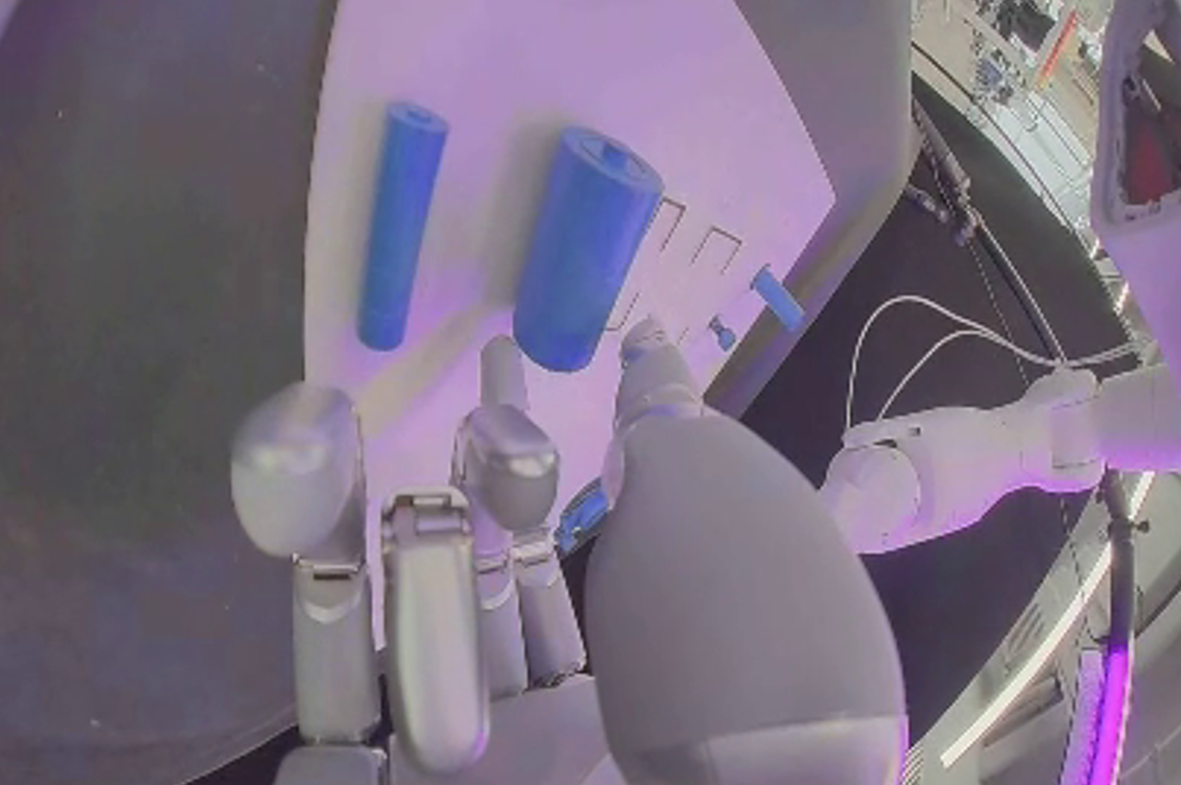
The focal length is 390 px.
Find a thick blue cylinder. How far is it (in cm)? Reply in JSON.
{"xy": [599, 203], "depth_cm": 9.9}
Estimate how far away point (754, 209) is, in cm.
21.2
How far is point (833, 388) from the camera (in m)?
0.677
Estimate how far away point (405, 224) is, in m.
0.079
